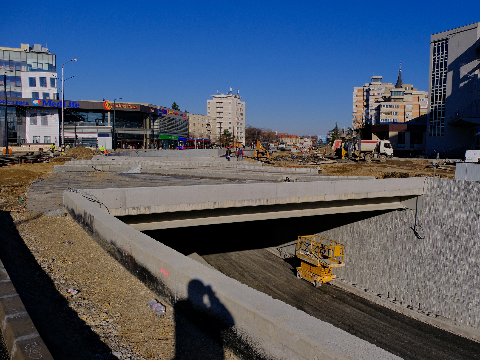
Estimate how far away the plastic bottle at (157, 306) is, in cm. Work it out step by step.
Endpoints: (149, 300), (164, 313)
Real size ≈ 26.9 cm
Apparent size = √((164 - 149)² + (313 - 300)²) = 20 px
Focal length ≈ 360 px
Depth = focal length × real size / apparent size = 360 × 26.9 / 20 = 484.2 cm
